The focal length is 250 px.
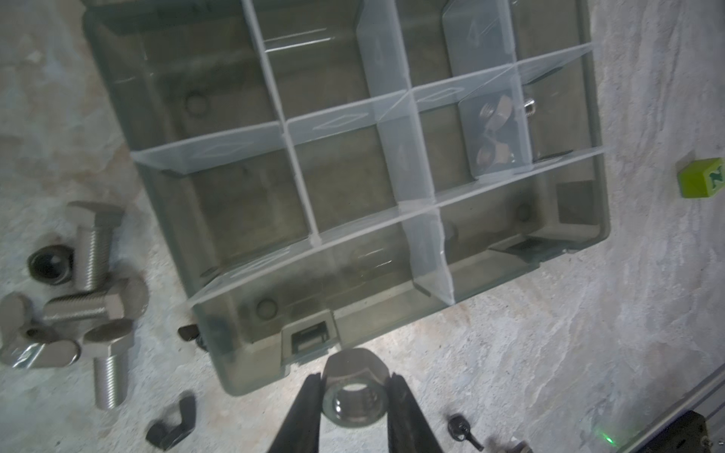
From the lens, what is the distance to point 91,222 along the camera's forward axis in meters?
0.149

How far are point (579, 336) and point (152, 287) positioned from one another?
0.404m

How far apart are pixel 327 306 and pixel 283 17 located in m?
0.197

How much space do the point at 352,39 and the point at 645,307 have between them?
41.6 centimetres

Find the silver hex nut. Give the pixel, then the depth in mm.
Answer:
(355, 393), 87 mm

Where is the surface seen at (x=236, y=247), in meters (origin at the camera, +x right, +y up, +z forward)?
(-0.082, -0.005, 0.183)

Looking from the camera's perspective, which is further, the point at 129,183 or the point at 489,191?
the point at 489,191

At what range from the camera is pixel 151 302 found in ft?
0.581

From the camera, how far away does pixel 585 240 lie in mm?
202

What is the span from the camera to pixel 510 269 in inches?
7.51

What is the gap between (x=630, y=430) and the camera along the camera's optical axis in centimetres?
30.6

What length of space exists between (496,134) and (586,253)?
0.603ft

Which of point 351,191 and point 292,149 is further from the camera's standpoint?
point 351,191

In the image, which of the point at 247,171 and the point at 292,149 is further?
the point at 247,171

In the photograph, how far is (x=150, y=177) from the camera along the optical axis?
13.1 cm

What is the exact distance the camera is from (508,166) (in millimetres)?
182

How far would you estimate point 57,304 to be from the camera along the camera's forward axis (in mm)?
155

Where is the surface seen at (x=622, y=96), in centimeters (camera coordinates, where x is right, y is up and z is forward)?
(27.6, 13.6, 25.7)
